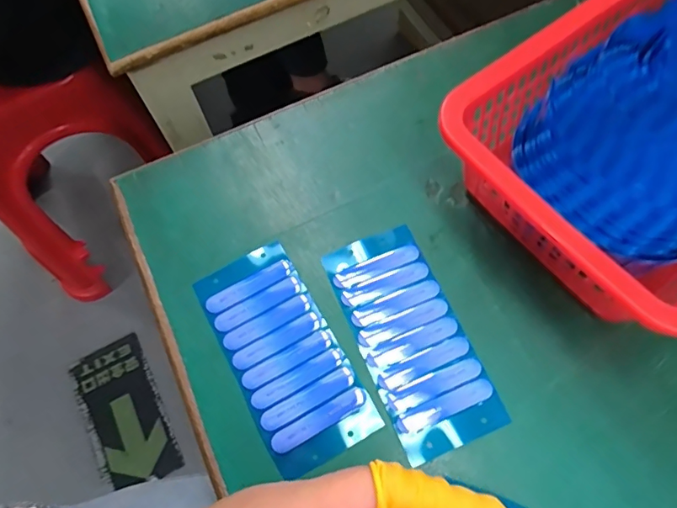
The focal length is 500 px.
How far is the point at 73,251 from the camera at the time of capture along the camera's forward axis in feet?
3.286

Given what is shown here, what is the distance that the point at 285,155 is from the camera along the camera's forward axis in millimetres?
325

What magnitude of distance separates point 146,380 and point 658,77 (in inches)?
39.98

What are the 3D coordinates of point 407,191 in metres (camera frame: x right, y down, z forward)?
(0.042, -0.038, 0.303)

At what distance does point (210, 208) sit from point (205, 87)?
171mm

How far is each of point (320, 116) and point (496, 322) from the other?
0.172m

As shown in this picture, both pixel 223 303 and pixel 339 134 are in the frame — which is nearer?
pixel 223 303

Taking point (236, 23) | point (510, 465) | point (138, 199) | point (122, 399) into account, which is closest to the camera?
point (510, 465)

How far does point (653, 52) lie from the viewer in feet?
0.885

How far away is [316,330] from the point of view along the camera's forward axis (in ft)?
0.889

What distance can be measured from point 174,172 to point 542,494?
0.894ft

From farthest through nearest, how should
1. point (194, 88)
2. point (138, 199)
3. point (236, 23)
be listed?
point (194, 88)
point (236, 23)
point (138, 199)

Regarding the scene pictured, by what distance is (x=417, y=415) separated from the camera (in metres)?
0.250

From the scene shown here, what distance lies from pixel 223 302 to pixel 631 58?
25.6 centimetres

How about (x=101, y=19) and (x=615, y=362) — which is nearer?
(x=615, y=362)

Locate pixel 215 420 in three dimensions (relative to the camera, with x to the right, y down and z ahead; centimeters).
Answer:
(-6.1, 8.3, 25.1)

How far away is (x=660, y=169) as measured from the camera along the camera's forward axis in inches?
9.49

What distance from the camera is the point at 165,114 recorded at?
1.409ft

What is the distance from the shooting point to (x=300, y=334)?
10.63 inches

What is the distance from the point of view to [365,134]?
32.2 cm

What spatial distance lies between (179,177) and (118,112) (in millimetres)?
598

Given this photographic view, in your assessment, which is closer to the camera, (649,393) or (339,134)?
(649,393)

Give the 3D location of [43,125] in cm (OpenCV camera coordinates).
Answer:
(-45.7, -19.9, 77.9)
